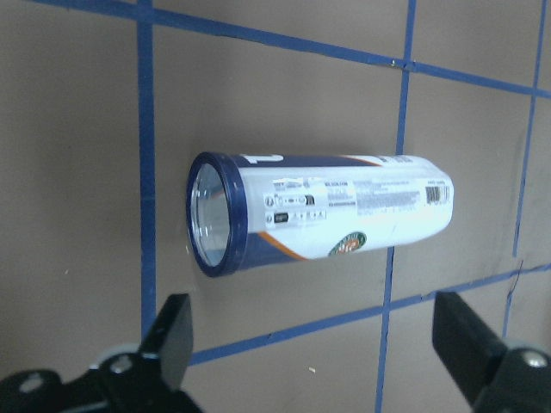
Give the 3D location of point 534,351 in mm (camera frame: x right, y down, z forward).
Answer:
(62, 36, 99)

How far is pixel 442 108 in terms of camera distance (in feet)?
1.38

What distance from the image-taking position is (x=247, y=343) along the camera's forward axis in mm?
329

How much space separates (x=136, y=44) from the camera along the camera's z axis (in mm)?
254

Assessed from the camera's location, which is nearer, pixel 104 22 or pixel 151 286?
pixel 104 22

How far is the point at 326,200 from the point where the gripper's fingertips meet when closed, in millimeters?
113

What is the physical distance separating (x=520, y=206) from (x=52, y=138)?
1.773 ft

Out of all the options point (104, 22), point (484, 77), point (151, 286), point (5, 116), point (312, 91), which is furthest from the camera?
point (484, 77)

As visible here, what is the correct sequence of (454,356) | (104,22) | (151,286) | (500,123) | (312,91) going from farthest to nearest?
(500,123) → (312,91) → (151,286) → (104,22) → (454,356)

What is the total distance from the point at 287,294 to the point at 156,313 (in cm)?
11.1

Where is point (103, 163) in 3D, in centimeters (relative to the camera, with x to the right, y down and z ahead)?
(-11.3, -2.6, 25.3)

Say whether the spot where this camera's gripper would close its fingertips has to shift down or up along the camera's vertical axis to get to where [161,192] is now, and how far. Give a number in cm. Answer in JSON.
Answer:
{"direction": "up", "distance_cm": 4.7}

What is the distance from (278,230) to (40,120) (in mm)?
152

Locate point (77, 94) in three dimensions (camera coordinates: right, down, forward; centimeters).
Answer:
(-12.3, -6.6, 24.0)

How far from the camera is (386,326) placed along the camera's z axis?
16.51 inches

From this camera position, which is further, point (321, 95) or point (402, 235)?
point (321, 95)

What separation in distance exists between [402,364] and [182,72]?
373mm

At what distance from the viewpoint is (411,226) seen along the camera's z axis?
0.32 meters

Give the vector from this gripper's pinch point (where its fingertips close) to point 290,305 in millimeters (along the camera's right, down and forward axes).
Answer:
(-5, 48, 188)

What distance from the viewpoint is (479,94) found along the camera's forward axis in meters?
0.45

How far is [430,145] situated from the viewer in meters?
0.42

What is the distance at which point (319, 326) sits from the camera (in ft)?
1.21

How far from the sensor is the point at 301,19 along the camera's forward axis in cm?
31.6

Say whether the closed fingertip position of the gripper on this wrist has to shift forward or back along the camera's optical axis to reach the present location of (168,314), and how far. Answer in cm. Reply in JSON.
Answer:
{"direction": "back", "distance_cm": 3.0}

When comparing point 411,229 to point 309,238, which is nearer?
point 309,238

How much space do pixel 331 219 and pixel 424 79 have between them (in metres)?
0.22

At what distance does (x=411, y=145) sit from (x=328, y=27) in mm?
146
